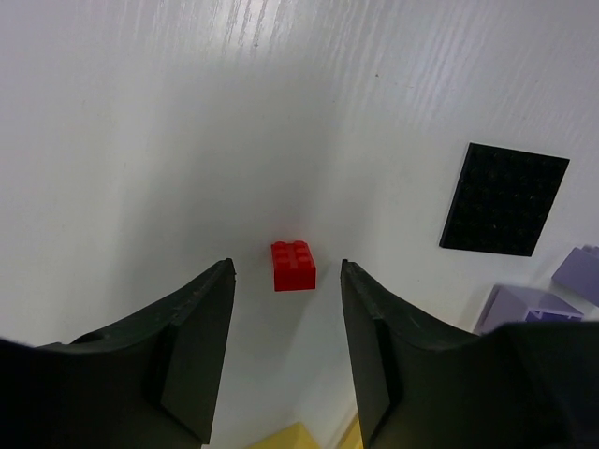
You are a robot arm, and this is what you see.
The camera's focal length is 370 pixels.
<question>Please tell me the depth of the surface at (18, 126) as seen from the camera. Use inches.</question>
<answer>approximately 5.0in</answer>
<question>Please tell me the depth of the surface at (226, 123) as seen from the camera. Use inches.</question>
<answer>approximately 5.4in</answer>
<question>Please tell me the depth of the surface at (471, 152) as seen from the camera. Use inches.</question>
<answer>approximately 6.0in</answer>
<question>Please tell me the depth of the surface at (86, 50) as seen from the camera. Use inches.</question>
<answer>approximately 4.8in</answer>
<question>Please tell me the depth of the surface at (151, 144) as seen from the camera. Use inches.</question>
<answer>approximately 5.3in</answer>
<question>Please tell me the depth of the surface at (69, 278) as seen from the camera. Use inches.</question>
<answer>approximately 5.9in</answer>
